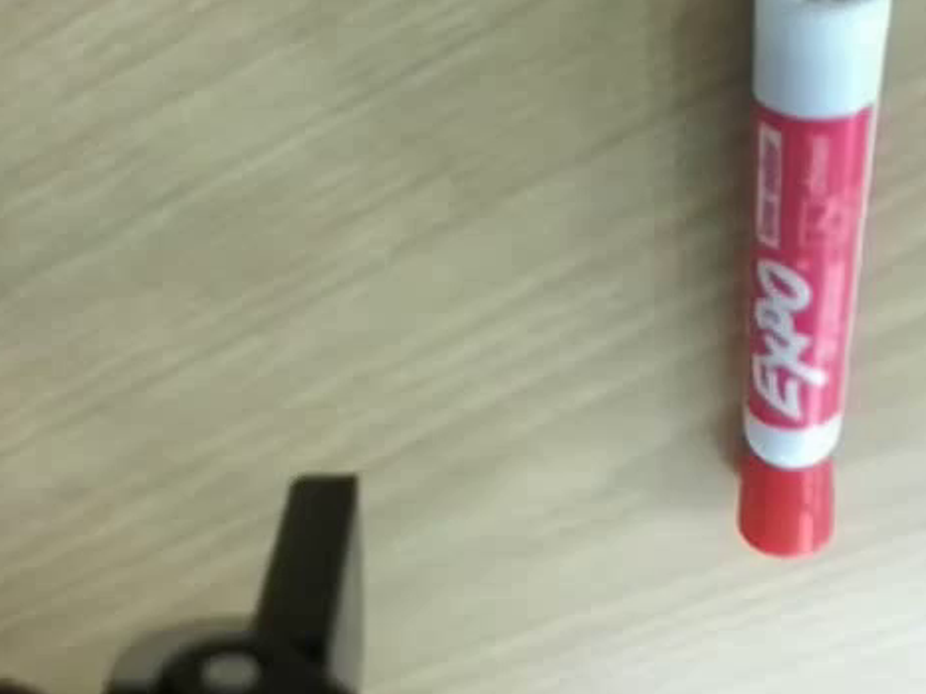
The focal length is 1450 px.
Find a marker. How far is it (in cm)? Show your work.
Location: (810, 225)
Edges: (748, 249), (861, 258)
Size in the image = √((861 - 748)² + (258 - 249)²) = 113 px
Actual size ≈ 1.7 cm
Depth = focal length · actual size / size in the image = 1450 · 1.7 / 113 = 21.8 cm
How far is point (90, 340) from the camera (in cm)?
24.6
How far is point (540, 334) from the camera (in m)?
0.252
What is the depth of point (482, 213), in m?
0.234
